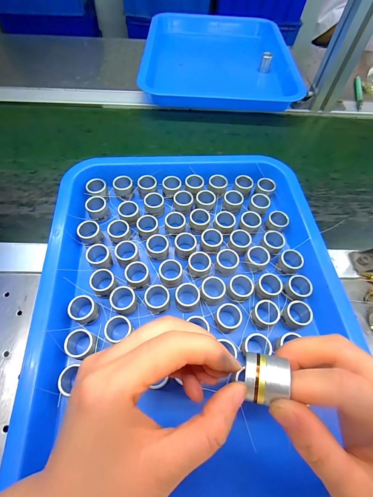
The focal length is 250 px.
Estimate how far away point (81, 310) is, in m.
0.242
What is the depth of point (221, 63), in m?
0.511
